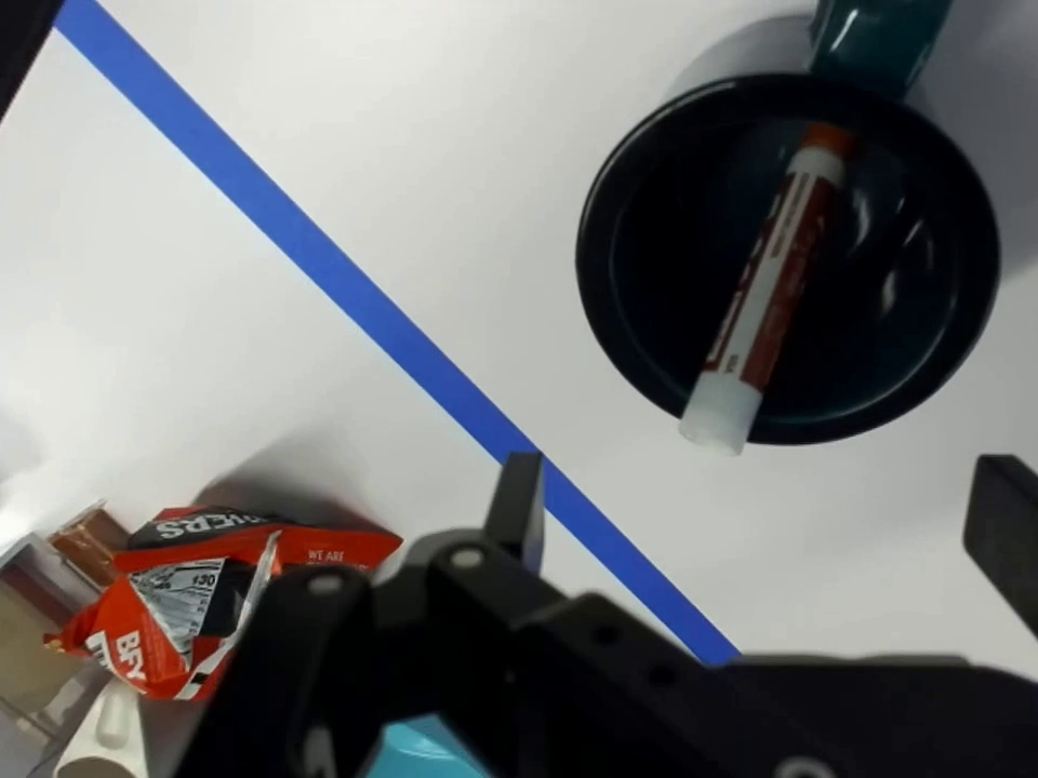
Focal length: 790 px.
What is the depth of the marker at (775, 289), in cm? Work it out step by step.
True size ≈ 1.7 cm
Edges: (742, 275), (799, 299)
Size in the image = √((799 - 742)² + (299 - 275)²) = 62 px
Depth = focal length × true size / size in the image = 790 × 1.7 / 62 = 21.7 cm
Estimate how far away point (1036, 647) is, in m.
0.385
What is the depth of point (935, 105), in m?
0.259
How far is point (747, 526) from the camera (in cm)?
37.8
